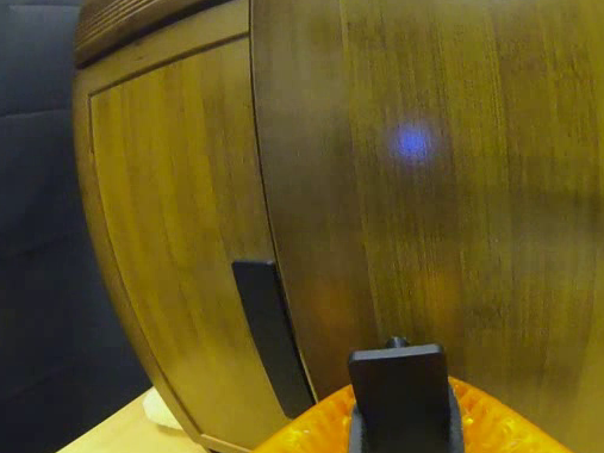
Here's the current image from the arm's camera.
Measured from the camera, the surface at column 268, row 156 is 6.2 inches away.
Looking through the camera, the surface at column 425, row 90 is about 6.1 inches away.
Taking depth into account, the surface at column 268, row 156 and the surface at column 99, row 120 are 9.7 inches apart.
Relative to the camera, the surface at column 99, row 120 sits at a depth of 12.1 inches.
The distance from the camera to the surface at column 591, row 180 comes out to 5.3 inches.
Going straight from the surface at column 321, row 142 to the surface at column 535, row 154 covers 3.8 inches.
The surface at column 535, row 154 sits 5.6 inches from the camera.
